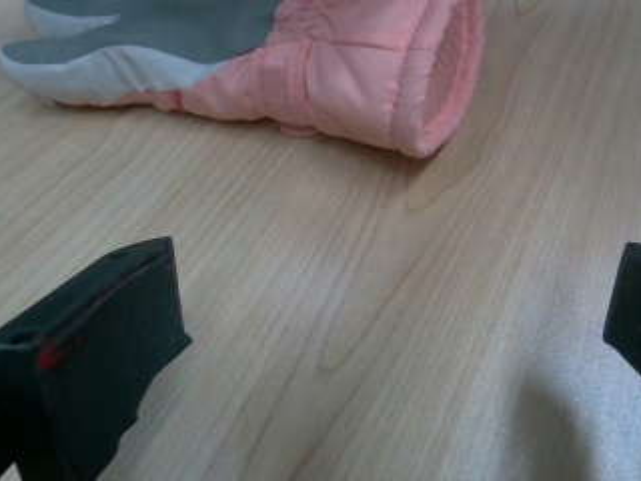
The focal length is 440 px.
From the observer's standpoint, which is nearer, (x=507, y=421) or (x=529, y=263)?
(x=507, y=421)

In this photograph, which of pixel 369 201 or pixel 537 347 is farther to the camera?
pixel 369 201

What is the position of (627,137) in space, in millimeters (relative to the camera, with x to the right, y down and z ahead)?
(110, -37, 147)

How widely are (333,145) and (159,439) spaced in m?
0.111

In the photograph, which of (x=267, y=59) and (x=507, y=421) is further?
(x=267, y=59)

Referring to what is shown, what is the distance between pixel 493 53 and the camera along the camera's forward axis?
184 mm

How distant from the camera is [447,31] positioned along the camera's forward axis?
0.138 m

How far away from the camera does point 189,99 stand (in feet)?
0.568

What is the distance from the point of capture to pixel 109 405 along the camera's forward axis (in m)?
0.070

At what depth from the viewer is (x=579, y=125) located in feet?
0.503

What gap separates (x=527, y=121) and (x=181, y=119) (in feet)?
0.456

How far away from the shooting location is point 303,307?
0.418 ft

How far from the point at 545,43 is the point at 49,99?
21.9 centimetres

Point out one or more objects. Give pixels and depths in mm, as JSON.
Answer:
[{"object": "palm-up glove", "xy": [329, 61], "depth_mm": 137}]

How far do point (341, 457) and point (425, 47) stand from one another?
0.375 feet

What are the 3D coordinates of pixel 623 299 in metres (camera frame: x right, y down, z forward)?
(0.059, 0.011, 0.079)

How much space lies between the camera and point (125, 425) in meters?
0.074

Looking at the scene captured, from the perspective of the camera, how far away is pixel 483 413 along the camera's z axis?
0.103m
